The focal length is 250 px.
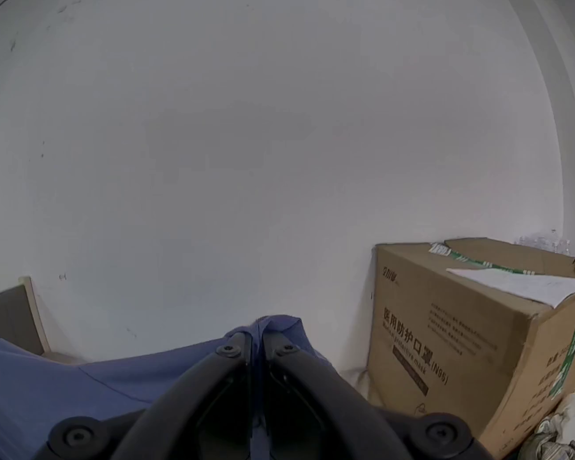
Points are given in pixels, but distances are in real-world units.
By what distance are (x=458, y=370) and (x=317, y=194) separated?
63.0 cm

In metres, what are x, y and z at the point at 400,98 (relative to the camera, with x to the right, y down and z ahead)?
(0.426, -0.478, 0.789)

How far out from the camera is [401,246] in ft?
2.634

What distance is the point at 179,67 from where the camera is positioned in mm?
722

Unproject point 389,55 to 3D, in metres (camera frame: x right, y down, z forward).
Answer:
(0.409, -0.663, 0.768)

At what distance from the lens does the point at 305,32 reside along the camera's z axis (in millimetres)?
740

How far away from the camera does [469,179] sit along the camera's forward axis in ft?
2.758

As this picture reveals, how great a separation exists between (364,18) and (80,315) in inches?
67.45

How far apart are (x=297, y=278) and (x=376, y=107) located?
2.161 ft

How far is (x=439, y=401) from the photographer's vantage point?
404 mm

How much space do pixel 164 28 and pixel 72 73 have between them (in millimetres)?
472

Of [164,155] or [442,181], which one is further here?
[442,181]

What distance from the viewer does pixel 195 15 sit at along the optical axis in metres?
0.698

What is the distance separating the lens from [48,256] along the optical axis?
747mm

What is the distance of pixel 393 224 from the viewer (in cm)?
83.6

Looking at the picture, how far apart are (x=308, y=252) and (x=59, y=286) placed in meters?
1.070

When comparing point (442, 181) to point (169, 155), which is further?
point (442, 181)

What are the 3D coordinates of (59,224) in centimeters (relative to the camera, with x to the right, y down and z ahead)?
(-92.8, -1.9, 74.0)

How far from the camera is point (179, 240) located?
2.586ft

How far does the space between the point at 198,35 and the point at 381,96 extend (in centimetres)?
71.6

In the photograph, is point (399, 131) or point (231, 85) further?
point (399, 131)
